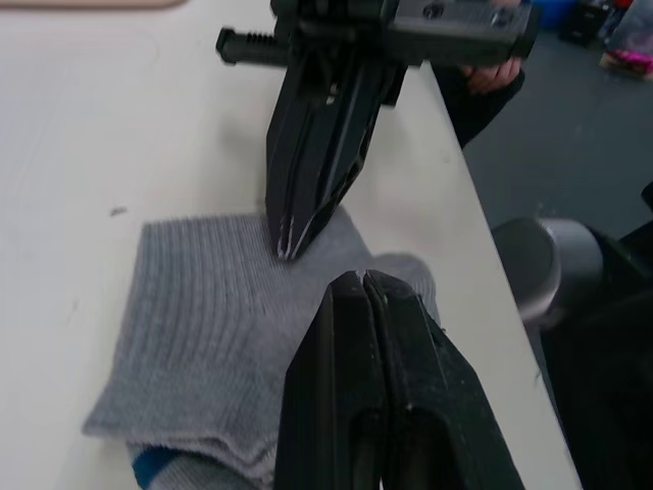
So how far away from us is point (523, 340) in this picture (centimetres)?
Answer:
About 14.8 centimetres.
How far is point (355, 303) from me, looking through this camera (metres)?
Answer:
About 0.075 metres.
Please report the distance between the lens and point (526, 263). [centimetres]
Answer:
About 32.9 centimetres.
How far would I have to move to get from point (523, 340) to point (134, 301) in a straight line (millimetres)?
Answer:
About 139 millimetres.
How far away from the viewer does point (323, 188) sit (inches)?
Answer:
About 5.2 inches.
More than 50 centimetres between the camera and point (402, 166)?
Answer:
Nope.
